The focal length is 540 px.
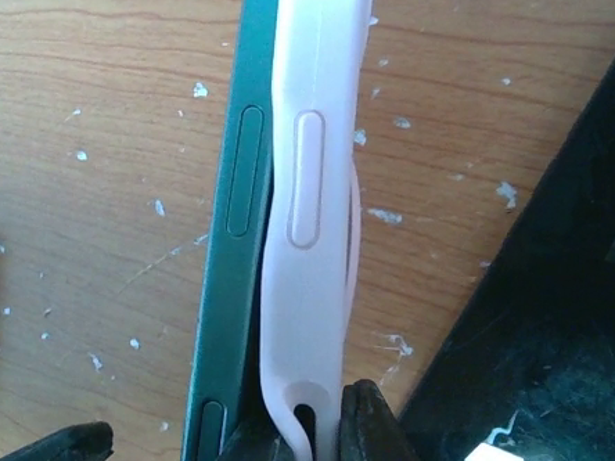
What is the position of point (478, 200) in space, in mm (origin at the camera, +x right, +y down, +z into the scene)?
(46, -8, 144)

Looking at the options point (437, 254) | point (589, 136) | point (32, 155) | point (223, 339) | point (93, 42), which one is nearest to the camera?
point (223, 339)

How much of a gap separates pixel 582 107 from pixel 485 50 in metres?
0.029

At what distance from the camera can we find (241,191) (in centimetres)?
7.6

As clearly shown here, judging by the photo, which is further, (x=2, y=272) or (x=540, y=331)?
(x=2, y=272)

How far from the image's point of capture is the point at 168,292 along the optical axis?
20.3 cm

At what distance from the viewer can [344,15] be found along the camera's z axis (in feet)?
0.234

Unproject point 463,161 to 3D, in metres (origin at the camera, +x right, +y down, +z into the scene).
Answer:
(0.042, -0.019, 0.145)

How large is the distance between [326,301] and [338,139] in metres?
0.022

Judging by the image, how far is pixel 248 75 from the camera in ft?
0.250

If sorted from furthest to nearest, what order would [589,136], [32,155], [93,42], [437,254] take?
[32,155], [93,42], [437,254], [589,136]

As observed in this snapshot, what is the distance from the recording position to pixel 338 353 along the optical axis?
0.075 metres

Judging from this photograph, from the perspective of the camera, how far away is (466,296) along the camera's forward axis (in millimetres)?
148

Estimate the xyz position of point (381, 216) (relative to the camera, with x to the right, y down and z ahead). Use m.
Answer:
(0.022, -0.004, 0.159)

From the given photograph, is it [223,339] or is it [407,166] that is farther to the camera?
[407,166]

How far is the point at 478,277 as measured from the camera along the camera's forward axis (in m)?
0.146

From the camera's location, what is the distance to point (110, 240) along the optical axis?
0.714ft

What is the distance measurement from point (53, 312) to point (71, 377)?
0.096 ft

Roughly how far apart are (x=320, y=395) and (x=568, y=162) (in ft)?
0.288

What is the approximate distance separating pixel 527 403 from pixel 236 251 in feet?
0.316

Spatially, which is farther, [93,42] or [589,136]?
[93,42]

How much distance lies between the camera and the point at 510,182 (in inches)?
5.50

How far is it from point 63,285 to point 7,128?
0.261ft
